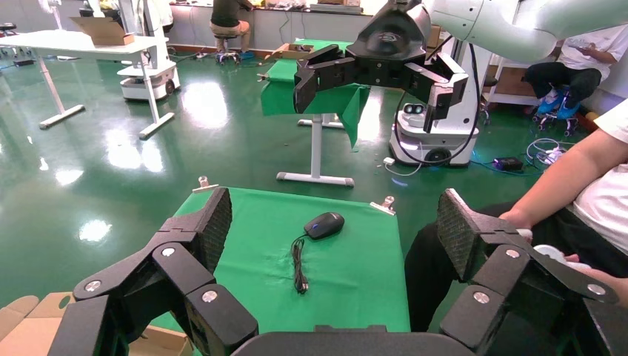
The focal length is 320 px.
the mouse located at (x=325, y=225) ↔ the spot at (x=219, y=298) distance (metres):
0.764
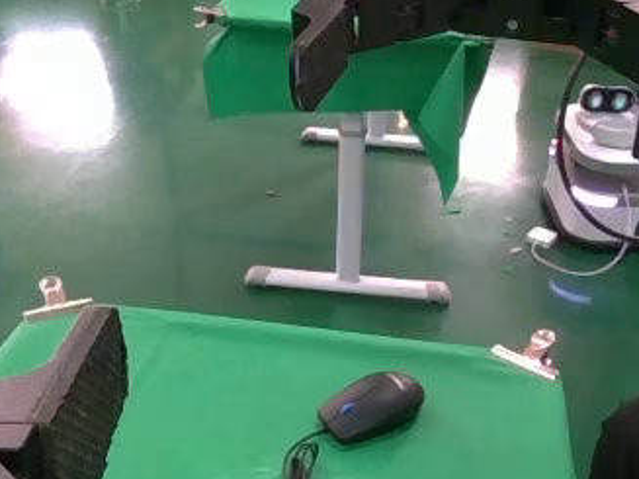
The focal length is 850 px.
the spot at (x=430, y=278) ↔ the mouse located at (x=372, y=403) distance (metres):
1.764
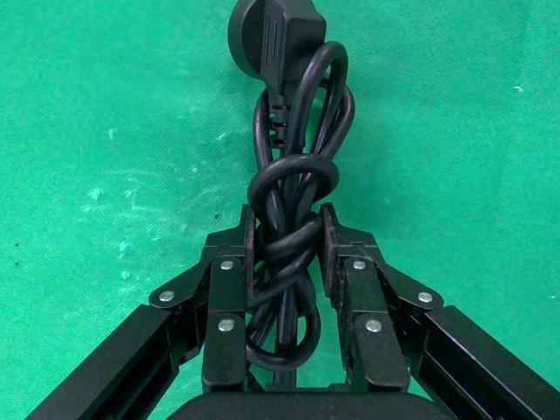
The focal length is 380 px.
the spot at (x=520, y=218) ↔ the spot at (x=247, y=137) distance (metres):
0.128
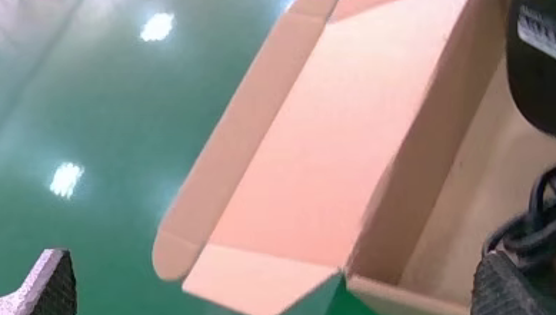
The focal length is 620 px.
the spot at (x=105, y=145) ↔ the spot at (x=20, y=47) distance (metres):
0.998
